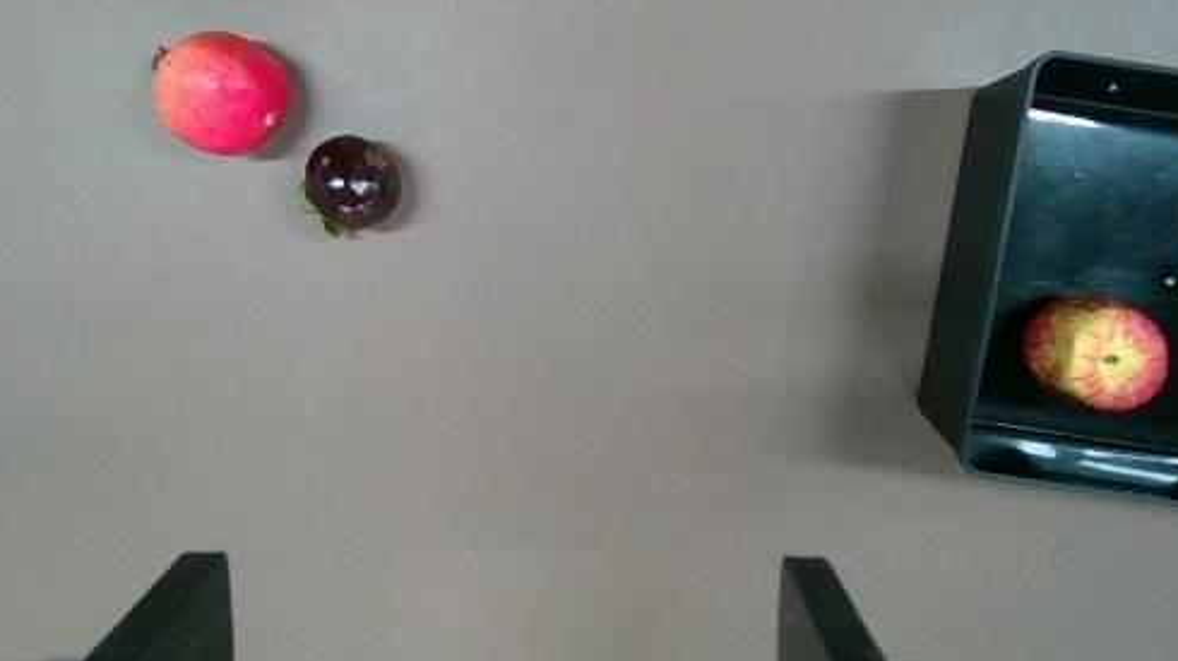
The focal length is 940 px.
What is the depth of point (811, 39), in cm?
60.7
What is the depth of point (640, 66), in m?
0.61
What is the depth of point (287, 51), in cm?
62.2
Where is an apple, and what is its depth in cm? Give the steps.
Pixel: (1097, 352)
Edges: (1077, 403), (1116, 302)
Apparent size = √((1116 - 1077)² + (403 - 302)²) = 108 px
True size ≈ 6.5 cm
Depth = focal length × true size / apparent size = 940 × 6.5 / 108 = 56.6 cm
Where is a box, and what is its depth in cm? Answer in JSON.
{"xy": [1109, 176], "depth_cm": 60.7}
